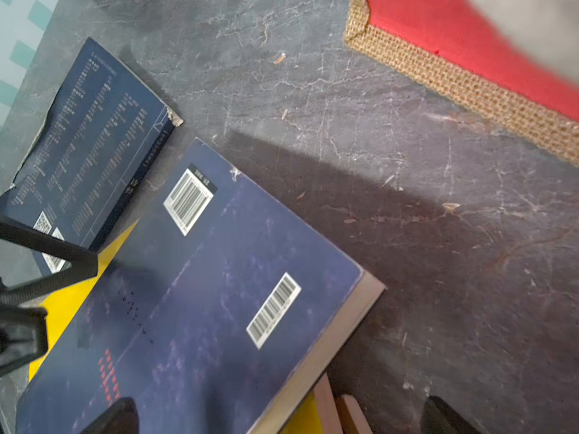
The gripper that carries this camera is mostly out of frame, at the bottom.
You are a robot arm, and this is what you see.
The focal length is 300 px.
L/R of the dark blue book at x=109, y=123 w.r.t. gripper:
Left
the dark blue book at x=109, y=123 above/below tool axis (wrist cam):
2.4 inches up
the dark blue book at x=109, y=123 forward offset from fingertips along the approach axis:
8.7 inches
